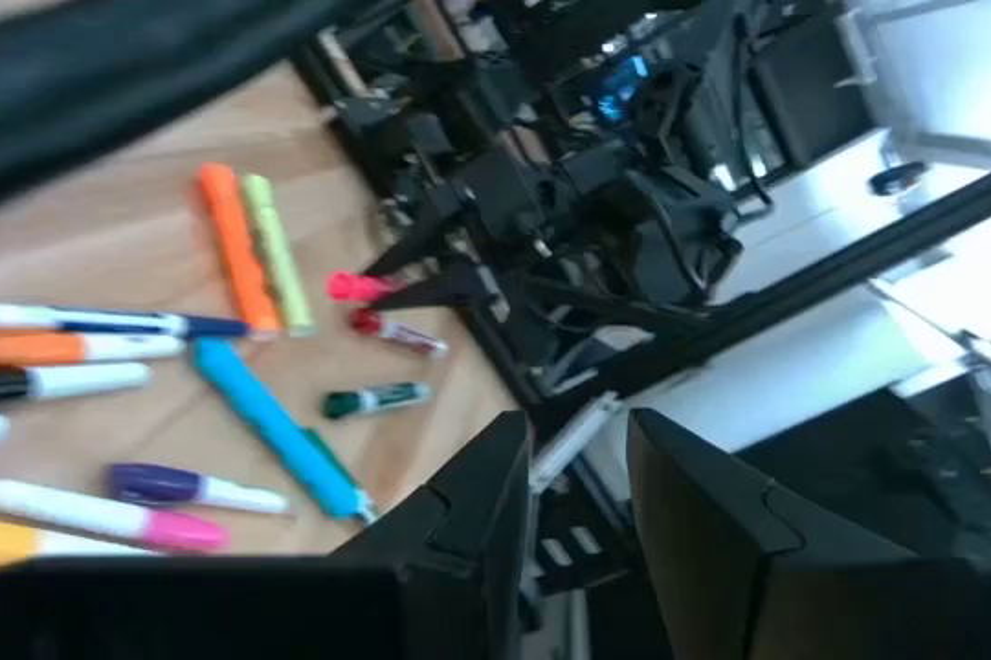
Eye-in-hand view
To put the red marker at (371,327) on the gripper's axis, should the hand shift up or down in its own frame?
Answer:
down
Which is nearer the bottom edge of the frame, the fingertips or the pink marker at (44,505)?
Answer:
the pink marker at (44,505)
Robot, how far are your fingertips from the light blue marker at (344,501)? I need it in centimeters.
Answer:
25.7 cm
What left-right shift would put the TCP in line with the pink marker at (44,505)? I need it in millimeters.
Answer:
174 mm to the left
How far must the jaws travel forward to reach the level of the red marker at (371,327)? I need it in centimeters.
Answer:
34.9 cm
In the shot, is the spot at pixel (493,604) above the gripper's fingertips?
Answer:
no
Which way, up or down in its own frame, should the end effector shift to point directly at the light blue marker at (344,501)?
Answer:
down
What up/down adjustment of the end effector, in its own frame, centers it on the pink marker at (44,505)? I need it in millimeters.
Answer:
66 mm down
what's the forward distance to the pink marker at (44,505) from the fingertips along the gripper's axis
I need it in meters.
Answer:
0.070 m
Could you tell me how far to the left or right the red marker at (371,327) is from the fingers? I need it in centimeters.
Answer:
13.6 cm to the left
